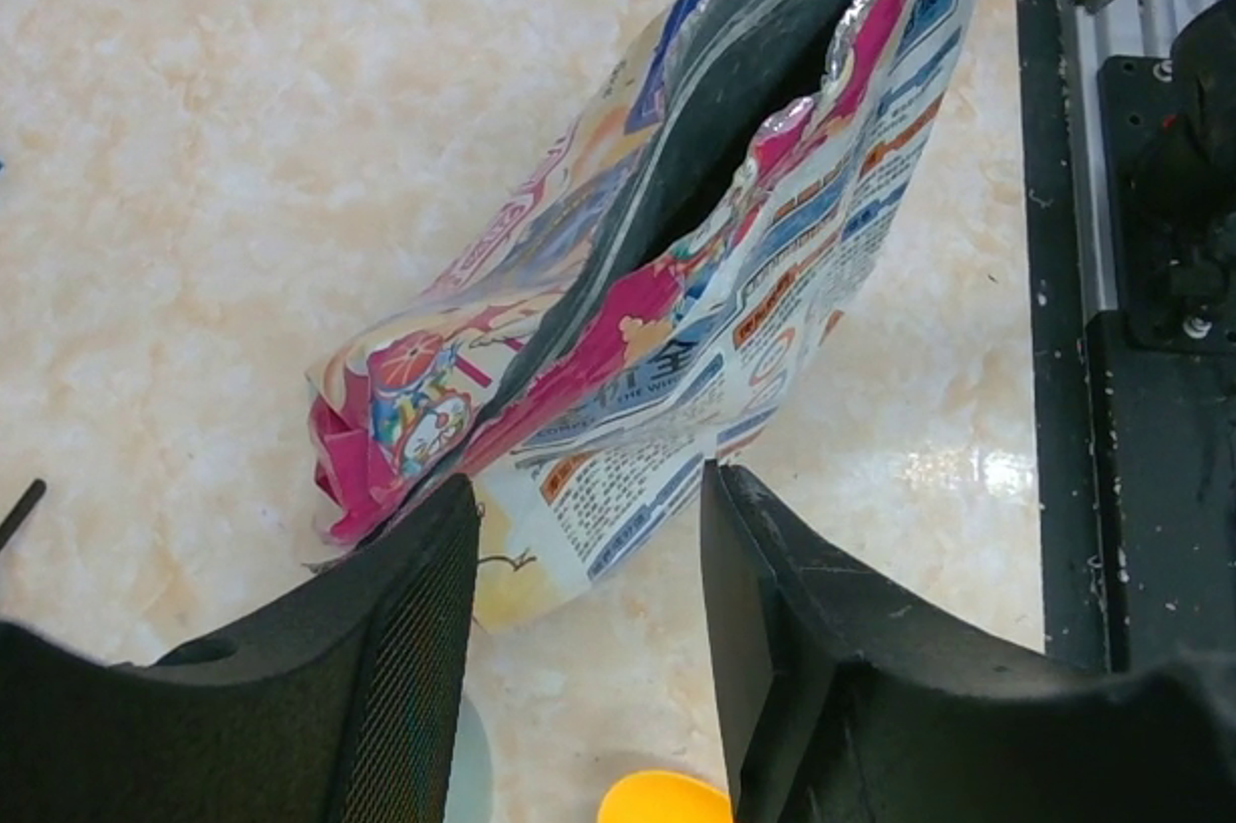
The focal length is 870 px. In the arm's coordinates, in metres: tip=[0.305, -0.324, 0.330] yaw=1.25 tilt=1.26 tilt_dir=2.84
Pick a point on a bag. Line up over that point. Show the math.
Bag: pixel (586, 365)
Going straight down, the gripper lands at: (638, 649)
Offset right in the image: about -0.005 m
Offset up in the image: about 0.036 m
Image right, in the arm's axes = (cos(yaw), sin(yaw)) = (cos(1.25), sin(1.25)) = (0.315, 0.949)
Image up, in the arm's axes = (-sin(yaw), cos(yaw)) = (-0.949, 0.315)
Move = offset right * image right + offset up * image up = -0.005 * (0.315, 0.949) + 0.036 * (-0.949, 0.315) = (-0.036, 0.007) m
Goal = tip + move = (0.305, -0.324) + (-0.036, 0.007) = (0.269, -0.317) m
Length of the move = sqrt((-0.036)^2 + 0.007^2) = 0.037 m
Already lined up (within 0.02 m)? 0.037 >= 0.02, so no
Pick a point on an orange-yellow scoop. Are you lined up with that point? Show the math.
Orange-yellow scoop: pixel (663, 817)
Going straight down, the gripper lands at: (638, 649)
Offset right in the image: about 0.010 m
Offset up in the image: about -0.072 m
Image right, in the arm's axes = (cos(yaw), sin(yaw)) = (cos(1.25), sin(1.25)) = (0.315, 0.949)
Image up, in the arm's axes = (-sin(yaw), cos(yaw)) = (-0.949, 0.315)
Move = offset right * image right + offset up * image up = 0.010 * (0.315, 0.949) + (-0.072) * (-0.949, 0.315) = (0.071, -0.013) m
Goal = tip + move = (0.305, -0.324) + (0.071, -0.013) = (0.376, -0.337) m
Length of the move = sqrt(0.071^2 + (-0.013)^2) = 0.072 m
Lined up (within 0.02 m)? 0.072 >= 0.02, so no
